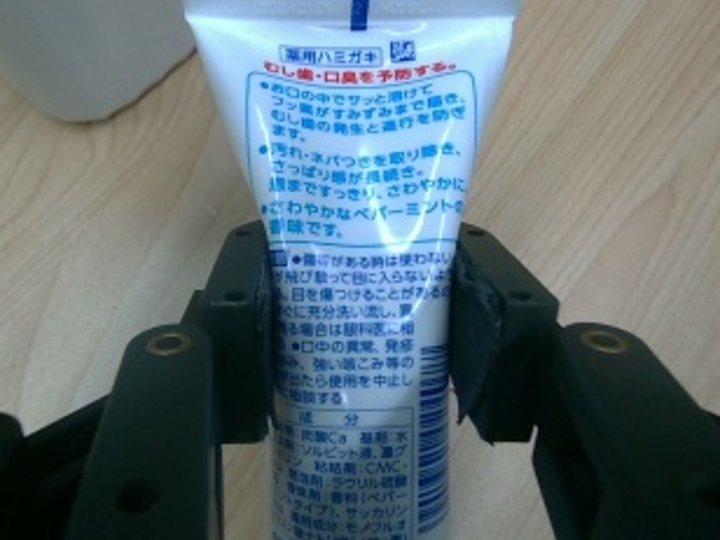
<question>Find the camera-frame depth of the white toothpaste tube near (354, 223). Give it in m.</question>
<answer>Approximately 0.088 metres</answer>
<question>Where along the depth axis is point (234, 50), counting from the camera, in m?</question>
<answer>Approximately 0.084 metres</answer>
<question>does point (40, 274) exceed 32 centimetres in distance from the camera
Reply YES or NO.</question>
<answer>NO</answer>
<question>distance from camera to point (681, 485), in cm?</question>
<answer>Approximately 5.3 centimetres</answer>
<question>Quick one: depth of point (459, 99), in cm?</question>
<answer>Approximately 8.8 centimetres</answer>
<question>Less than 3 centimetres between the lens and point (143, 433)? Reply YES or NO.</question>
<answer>NO</answer>
